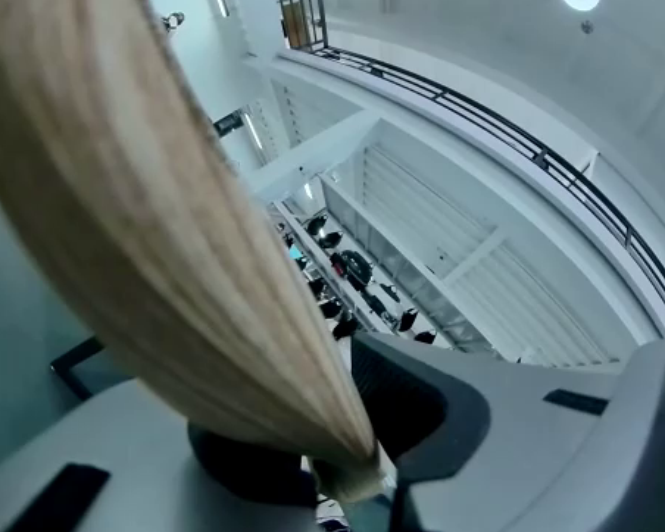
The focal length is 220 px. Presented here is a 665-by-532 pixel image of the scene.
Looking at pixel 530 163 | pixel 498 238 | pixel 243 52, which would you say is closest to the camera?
pixel 530 163

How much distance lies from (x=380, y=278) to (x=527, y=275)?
5.103 feet

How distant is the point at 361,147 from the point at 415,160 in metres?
0.678

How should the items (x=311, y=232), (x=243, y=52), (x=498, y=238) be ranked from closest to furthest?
(x=498, y=238), (x=311, y=232), (x=243, y=52)

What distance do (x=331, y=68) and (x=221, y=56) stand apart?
98.23 inches

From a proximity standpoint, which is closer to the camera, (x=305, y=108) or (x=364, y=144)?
(x=364, y=144)

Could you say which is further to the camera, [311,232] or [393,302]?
[311,232]

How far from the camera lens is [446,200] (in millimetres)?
2198

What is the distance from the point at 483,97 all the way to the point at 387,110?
2.445 meters

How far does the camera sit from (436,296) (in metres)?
1.477

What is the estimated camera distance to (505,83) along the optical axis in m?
2.132

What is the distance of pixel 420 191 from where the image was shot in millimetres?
2453

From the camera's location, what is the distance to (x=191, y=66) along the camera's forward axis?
2.514 metres

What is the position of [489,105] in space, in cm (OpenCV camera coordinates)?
(260.4, -252.3, 259.5)

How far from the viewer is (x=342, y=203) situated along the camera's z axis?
5.900 feet

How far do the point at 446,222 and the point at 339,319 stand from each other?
5.479ft

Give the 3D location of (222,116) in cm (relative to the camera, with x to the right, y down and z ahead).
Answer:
(-230.6, -304.6, 367.7)

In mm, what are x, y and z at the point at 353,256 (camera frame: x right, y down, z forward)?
(145, -64, 1509)

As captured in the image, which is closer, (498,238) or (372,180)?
(498,238)

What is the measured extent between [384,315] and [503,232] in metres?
1.260

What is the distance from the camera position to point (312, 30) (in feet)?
8.434

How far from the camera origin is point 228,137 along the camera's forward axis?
4.516m

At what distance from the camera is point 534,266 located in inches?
68.37
